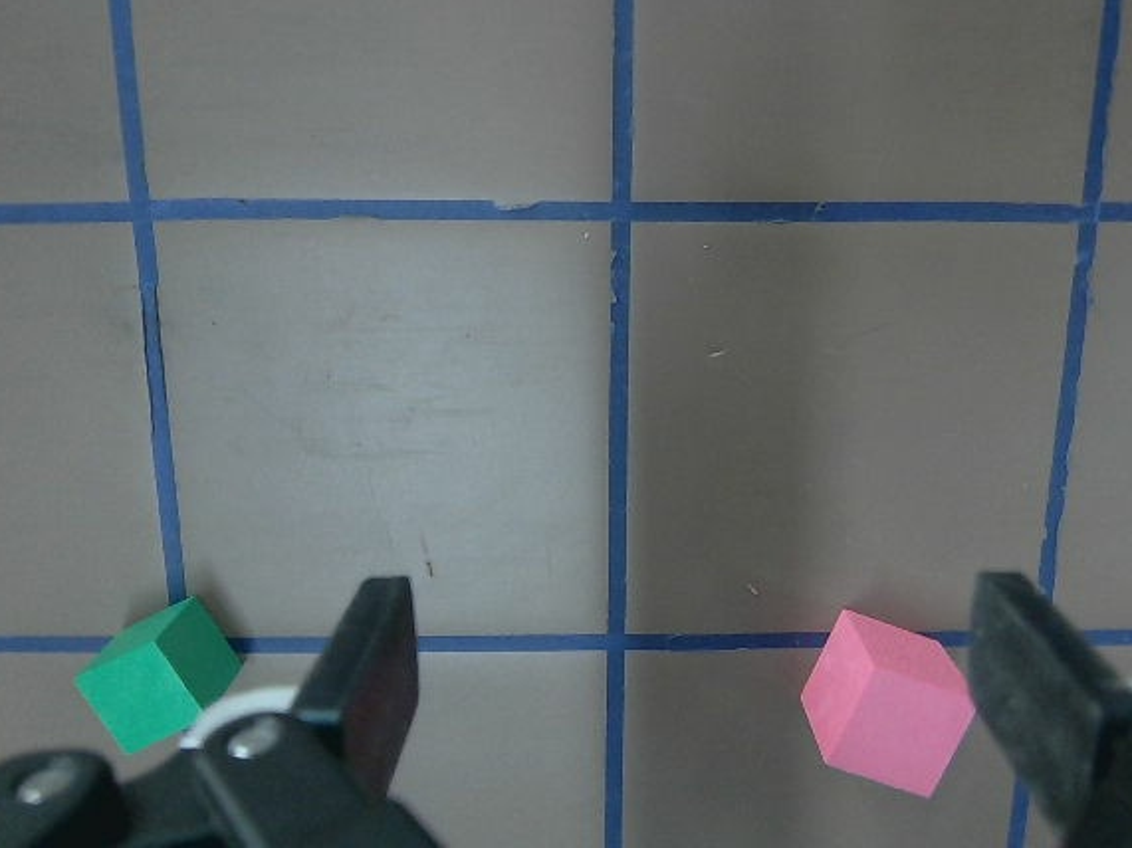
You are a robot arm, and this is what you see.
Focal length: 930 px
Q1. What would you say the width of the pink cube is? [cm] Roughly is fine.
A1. 9 cm

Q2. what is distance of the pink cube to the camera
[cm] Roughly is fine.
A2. 46 cm

